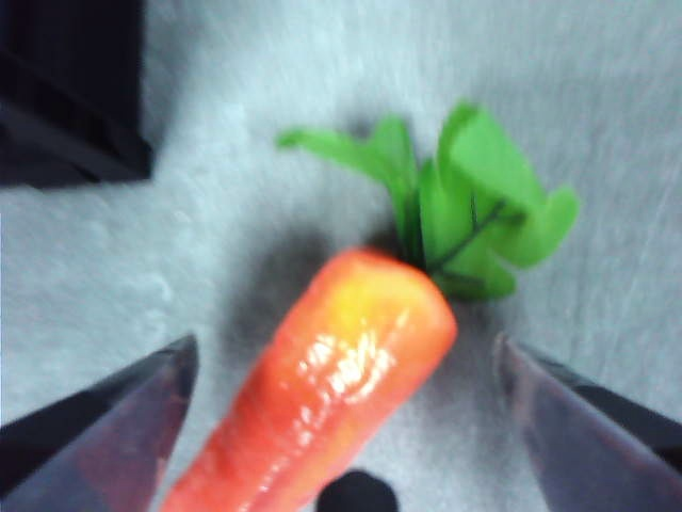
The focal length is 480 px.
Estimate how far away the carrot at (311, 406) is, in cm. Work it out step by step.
Real size: about 3.4 cm
Endpoints: (255, 365), (363, 445)
Apparent size = sqrt((363 - 255)^2 + (445 - 365)^2) = 134 px
Depth = focal length * real size / apparent size = 480 * 3.4 / 134 = 12.2 cm
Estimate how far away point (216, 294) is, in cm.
16.1
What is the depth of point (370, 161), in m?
0.127
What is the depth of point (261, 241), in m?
0.162
